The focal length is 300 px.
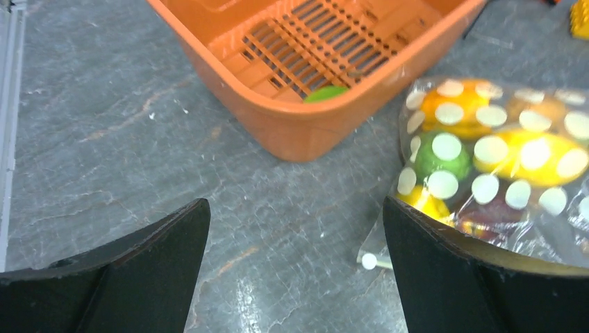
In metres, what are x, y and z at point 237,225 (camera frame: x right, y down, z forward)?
(-0.075, 0.071, 0.367)

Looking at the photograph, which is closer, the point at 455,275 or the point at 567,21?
the point at 455,275

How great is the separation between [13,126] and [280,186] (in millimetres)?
383

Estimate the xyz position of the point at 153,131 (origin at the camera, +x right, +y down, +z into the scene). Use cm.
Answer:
(-20.1, -5.0, 41.3)

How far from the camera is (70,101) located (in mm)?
429

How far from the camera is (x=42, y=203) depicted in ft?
1.231

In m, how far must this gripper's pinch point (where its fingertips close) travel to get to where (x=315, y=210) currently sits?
0.230

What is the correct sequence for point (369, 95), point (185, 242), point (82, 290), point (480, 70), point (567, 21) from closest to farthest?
point (82, 290) → point (185, 242) → point (369, 95) → point (480, 70) → point (567, 21)

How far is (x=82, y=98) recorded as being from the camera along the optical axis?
0.432 m

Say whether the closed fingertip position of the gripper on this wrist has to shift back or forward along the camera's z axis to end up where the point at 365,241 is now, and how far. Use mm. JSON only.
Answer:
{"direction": "forward", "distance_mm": 191}

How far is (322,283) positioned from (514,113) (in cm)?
27.7

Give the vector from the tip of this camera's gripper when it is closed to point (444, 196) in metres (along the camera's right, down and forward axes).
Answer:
(0.149, 0.011, 0.153)

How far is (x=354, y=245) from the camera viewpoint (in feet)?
1.182

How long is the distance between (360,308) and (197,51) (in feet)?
1.019

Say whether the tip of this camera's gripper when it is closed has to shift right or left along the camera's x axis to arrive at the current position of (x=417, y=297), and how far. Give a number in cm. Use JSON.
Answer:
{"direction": "right", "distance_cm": 4.4}

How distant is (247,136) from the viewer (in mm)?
412

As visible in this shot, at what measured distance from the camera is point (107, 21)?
19.12 inches

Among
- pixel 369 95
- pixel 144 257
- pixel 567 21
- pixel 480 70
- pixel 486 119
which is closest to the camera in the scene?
pixel 144 257

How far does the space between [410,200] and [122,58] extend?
1.514ft

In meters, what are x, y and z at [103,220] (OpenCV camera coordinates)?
(-0.243, 0.065, 0.368)

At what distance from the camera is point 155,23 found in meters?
0.484

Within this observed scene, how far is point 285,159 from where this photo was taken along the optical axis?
38.0cm

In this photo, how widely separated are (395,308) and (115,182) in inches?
14.84

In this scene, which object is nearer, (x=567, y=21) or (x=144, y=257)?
(x=144, y=257)

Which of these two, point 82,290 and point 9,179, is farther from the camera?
point 9,179

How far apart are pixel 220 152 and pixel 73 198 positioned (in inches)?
7.60

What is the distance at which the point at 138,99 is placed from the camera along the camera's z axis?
432 millimetres
